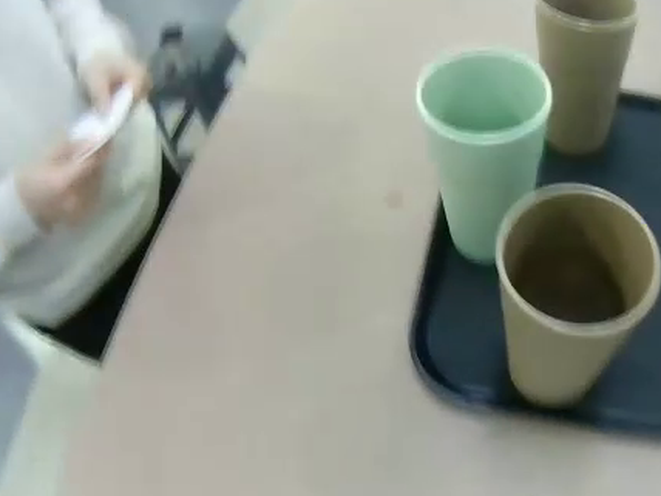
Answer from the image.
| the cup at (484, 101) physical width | 3 inches |
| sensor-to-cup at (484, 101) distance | 15 inches |
